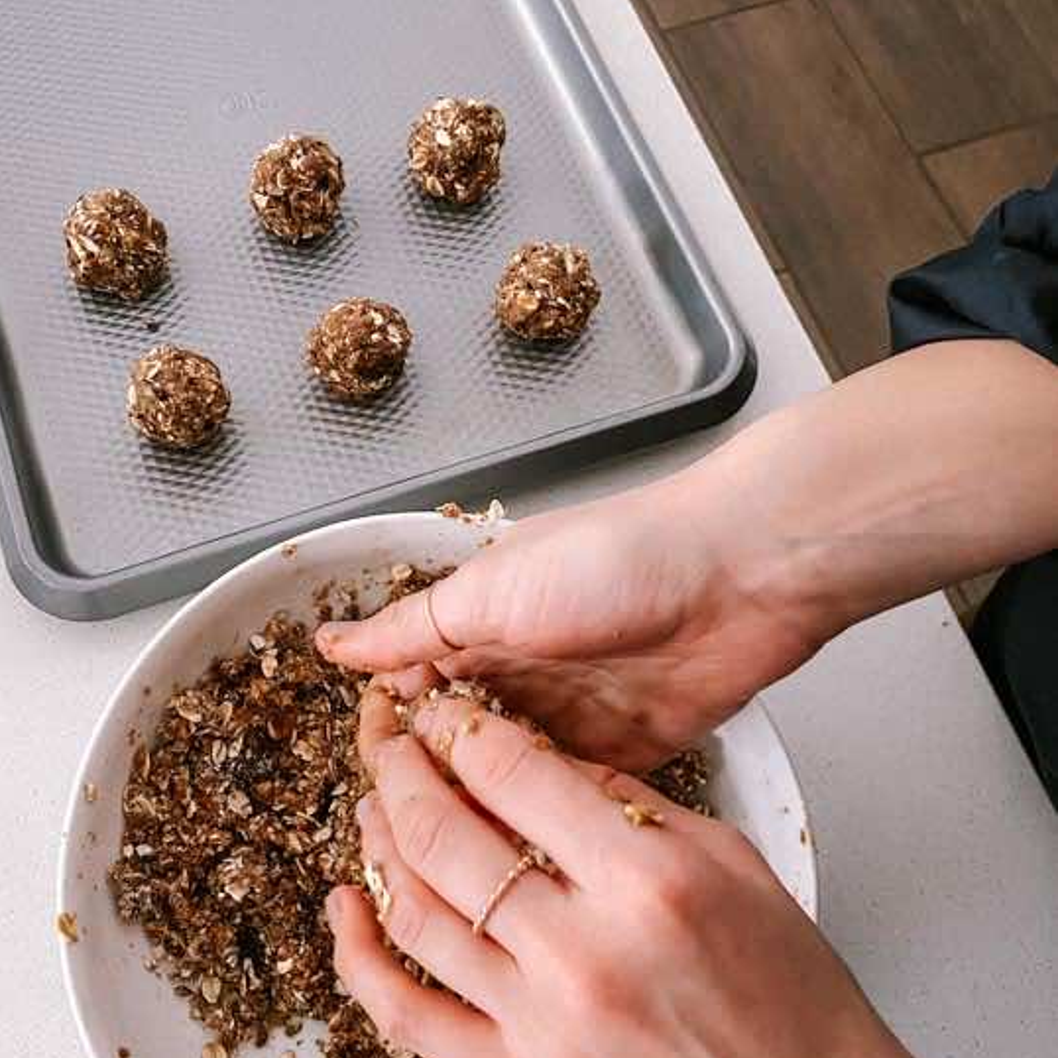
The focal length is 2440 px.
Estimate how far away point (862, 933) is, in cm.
85.2
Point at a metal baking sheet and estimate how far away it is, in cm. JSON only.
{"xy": [231, 42], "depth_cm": 105.2}
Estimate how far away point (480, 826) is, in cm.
72.0
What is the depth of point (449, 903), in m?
0.719
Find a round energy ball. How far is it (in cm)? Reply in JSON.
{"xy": [297, 187], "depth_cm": 97.2}
